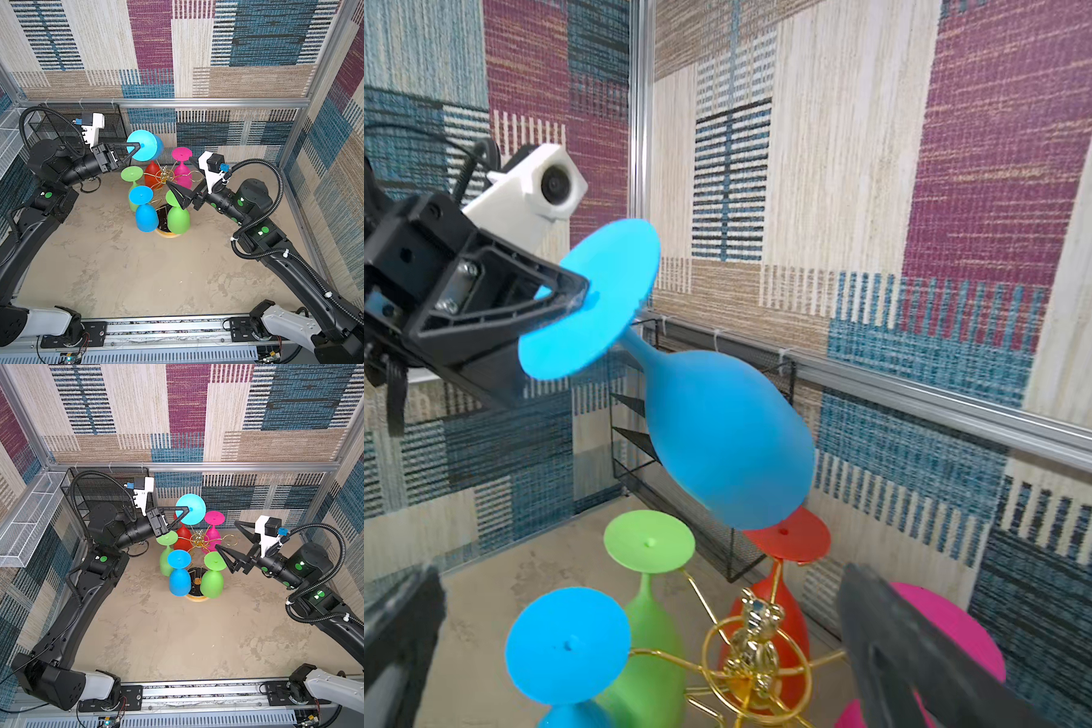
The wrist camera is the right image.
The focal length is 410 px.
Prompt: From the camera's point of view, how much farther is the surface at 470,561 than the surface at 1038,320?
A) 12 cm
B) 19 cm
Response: B)

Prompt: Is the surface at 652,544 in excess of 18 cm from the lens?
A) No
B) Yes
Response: B)

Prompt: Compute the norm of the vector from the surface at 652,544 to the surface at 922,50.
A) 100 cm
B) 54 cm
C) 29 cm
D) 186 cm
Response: B)

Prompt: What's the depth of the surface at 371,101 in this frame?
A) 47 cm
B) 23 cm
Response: A)

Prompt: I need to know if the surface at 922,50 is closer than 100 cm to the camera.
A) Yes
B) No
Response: A)

